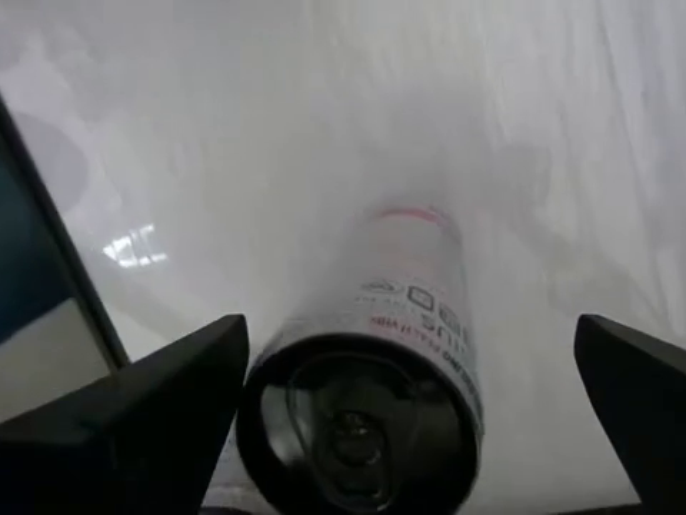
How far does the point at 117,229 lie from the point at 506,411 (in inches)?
10.43

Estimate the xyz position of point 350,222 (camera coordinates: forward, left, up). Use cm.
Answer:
(26.0, -0.5, 2.0)

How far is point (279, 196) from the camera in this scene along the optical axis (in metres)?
0.266

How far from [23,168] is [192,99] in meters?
0.117

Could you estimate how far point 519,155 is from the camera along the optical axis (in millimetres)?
229

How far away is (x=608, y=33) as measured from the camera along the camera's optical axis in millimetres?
204

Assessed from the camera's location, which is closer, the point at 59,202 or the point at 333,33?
the point at 333,33

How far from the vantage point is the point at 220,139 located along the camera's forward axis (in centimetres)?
26.3

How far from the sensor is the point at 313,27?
234mm

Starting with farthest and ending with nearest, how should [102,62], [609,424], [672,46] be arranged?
[102,62] → [672,46] → [609,424]

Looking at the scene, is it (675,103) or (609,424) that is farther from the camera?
(675,103)

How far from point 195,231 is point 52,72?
119 millimetres

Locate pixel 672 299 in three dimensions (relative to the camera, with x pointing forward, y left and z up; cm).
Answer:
(23.2, -17.6, -2.3)

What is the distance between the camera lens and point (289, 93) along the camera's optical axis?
0.247 metres

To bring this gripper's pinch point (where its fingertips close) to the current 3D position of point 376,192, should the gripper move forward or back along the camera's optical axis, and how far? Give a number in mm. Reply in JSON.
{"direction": "forward", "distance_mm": 144}

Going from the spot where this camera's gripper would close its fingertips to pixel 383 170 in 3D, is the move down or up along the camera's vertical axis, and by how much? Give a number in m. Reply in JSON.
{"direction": "up", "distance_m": 0.065}

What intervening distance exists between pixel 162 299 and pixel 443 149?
0.200 meters

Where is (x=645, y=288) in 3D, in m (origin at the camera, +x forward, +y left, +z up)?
(0.233, -0.162, -0.017)

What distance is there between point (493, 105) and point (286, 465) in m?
0.194

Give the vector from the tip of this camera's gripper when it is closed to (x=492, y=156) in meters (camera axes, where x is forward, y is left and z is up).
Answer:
(0.125, -0.059, 0.071)

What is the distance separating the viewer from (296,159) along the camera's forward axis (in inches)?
10.13

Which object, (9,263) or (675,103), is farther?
(9,263)

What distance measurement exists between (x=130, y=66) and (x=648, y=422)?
286 mm

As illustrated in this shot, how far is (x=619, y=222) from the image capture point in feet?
0.745

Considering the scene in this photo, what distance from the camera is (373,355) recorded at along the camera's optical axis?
0.095 meters

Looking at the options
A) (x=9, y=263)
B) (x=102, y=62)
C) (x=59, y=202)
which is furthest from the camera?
(x=9, y=263)

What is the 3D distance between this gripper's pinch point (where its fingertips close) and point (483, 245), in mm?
153
